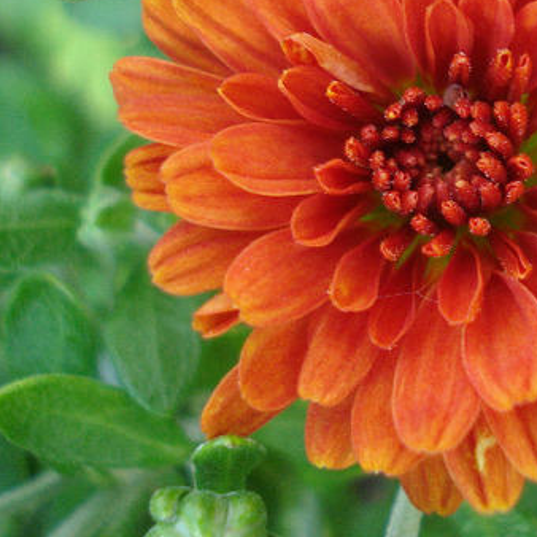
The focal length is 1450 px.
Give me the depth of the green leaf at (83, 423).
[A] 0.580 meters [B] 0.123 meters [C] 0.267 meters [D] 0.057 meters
[B]
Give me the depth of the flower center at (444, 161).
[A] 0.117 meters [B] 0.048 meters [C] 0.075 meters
[A]
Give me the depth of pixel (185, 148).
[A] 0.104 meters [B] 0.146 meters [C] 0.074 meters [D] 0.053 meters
[A]
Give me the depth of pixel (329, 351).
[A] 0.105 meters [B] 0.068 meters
[A]
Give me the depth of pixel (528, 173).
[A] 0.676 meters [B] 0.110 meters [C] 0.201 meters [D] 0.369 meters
[B]
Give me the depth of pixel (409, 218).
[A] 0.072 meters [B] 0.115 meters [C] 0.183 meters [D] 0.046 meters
[B]
